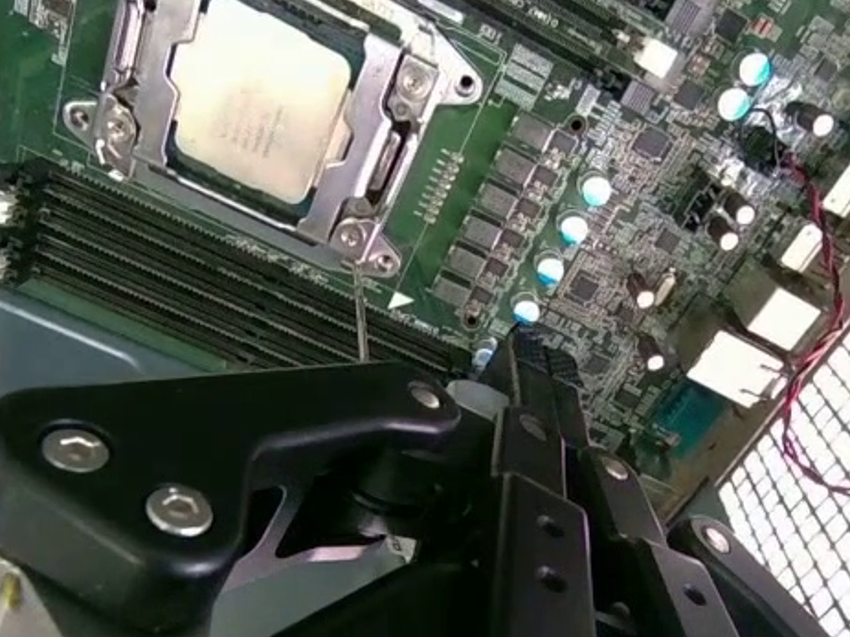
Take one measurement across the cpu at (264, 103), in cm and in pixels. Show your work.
Actual size: about 4.4 cm
Opposite edges: (173, 63), (331, 134)
Apparent size = sqrt((331 - 173)^2 + (134 - 63)^2) = 173 px
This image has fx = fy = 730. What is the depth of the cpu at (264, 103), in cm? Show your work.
Depth = focal length * actual size / apparent size = 730 * 4.4 / 173 = 18.6 cm
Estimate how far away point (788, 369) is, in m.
0.205
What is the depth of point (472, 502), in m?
0.106
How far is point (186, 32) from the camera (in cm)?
18.5
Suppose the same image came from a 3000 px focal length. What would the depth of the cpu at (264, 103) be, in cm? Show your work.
Depth = focal length * actual size / apparent size = 3000 * 4.4 / 173 = 76.3 cm
